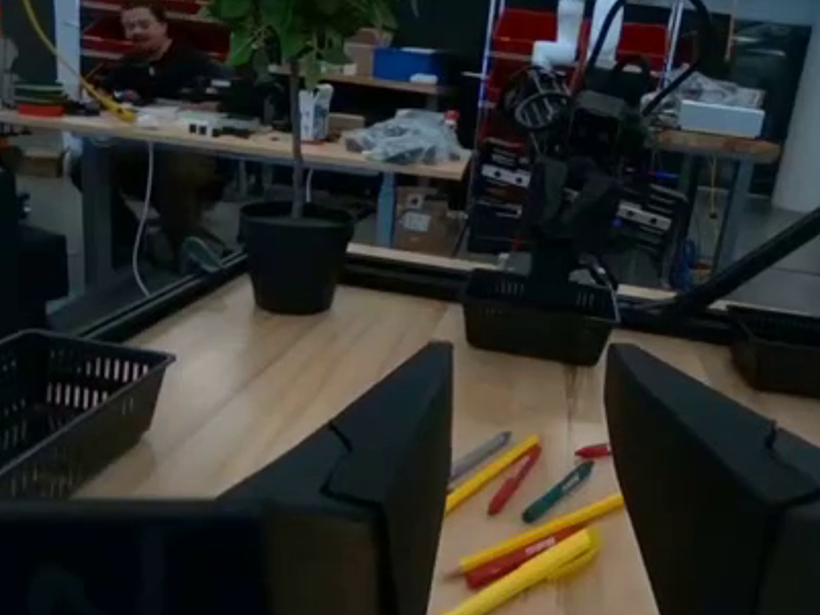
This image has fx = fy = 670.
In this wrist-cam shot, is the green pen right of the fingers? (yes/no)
Yes.
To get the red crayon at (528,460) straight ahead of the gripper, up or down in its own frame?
down
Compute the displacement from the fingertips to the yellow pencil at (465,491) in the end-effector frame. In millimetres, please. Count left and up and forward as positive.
(21, -222, 250)
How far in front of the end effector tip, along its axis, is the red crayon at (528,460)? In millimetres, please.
294
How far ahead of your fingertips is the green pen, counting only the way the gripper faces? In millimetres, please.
285
